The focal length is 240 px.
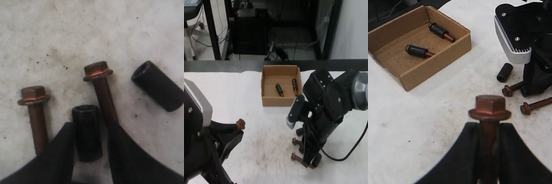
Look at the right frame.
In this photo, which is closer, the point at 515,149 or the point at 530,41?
the point at 515,149

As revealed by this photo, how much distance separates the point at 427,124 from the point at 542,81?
18.4 cm

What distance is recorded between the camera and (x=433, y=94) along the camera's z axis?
16.53 inches

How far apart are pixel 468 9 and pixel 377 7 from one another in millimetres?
1575

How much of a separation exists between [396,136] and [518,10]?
249 mm

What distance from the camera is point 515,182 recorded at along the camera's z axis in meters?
0.071

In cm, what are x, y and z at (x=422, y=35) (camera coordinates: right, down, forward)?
(-8.0, -12.1, 52.6)

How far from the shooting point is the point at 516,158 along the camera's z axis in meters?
0.085

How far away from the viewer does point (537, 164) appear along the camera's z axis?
3.16 inches

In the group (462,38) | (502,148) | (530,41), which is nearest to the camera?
(502,148)

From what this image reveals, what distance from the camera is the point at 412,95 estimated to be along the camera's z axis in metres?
0.425

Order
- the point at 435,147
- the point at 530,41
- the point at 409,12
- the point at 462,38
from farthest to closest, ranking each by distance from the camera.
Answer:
the point at 409,12, the point at 462,38, the point at 435,147, the point at 530,41

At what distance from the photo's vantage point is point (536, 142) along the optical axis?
338 mm

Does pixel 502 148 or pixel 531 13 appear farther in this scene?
pixel 531 13

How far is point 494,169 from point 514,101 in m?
0.281

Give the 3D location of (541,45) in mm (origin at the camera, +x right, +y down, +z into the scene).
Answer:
(104, -59, 301)

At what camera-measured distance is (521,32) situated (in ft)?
0.877

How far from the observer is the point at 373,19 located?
71.99 inches

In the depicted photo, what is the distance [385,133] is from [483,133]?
11.62 inches

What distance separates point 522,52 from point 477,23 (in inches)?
11.62

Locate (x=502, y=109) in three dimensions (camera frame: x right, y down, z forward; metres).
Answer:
(0.021, 0.009, 0.119)

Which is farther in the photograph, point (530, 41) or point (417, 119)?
point (417, 119)

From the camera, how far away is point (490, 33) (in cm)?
50.5
